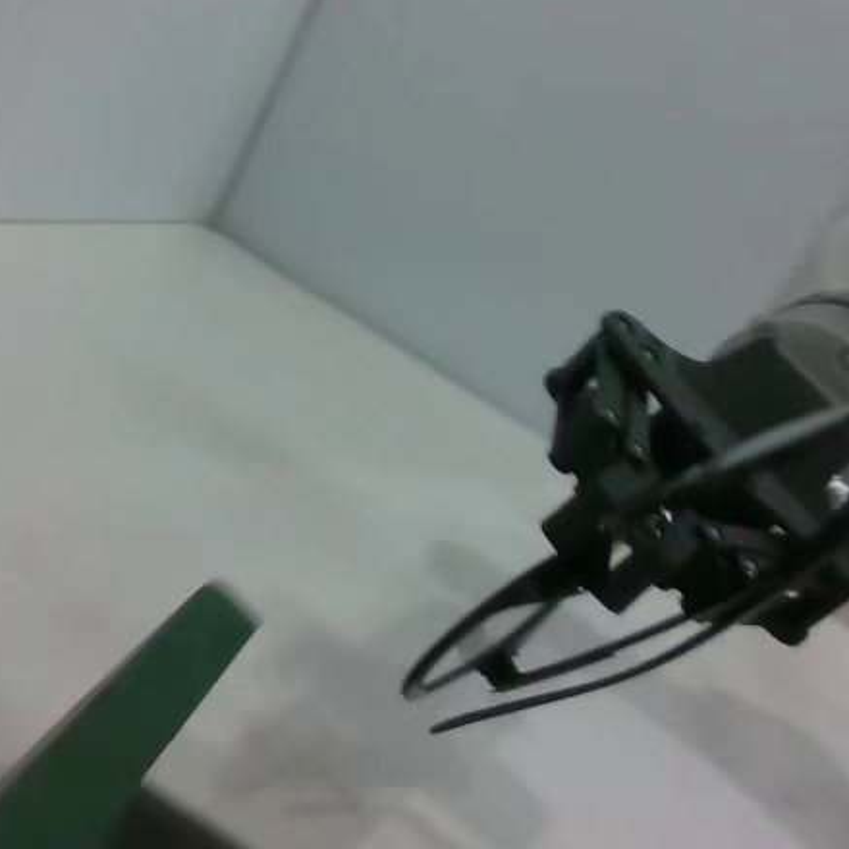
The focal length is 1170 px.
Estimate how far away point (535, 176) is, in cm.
84.9
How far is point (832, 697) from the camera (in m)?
0.672
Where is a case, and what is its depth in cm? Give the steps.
Pixel: (132, 724)
Opposite edges: (71, 708), (141, 780)
Span in pixels = sqrt((141 - 71)^2 + (780 - 708)^2) = 100 px
Physical span ≈ 1.8 cm
Depth = focal length * physical span / span in pixels = 1170 * 1.8 / 100 = 21.1 cm
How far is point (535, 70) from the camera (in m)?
0.840
